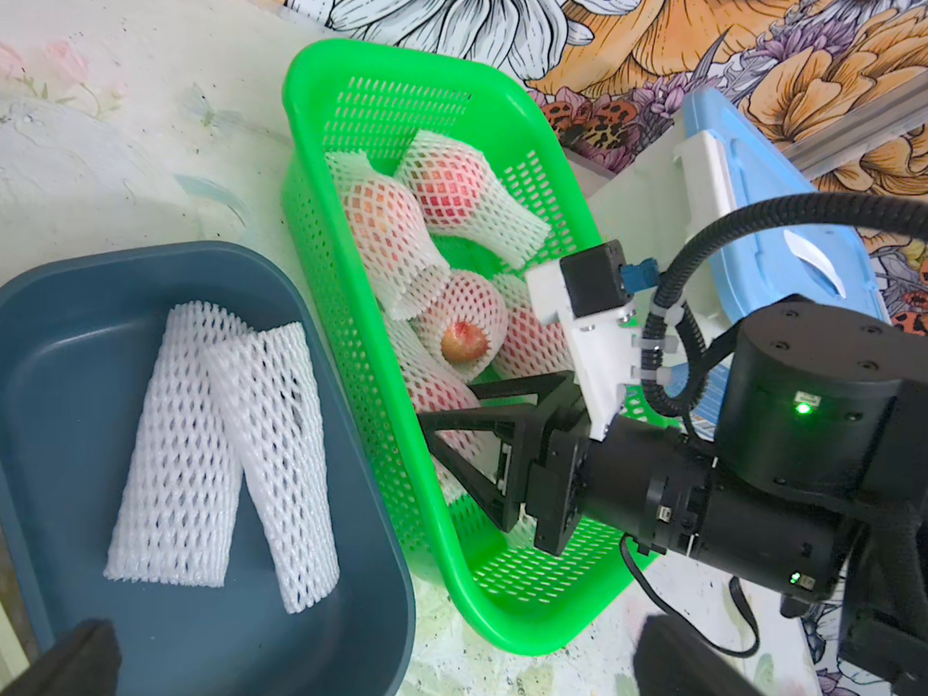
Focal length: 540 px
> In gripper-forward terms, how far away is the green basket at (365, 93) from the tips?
Approximately 365 millimetres.
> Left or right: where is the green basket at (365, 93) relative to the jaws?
I'd say left.
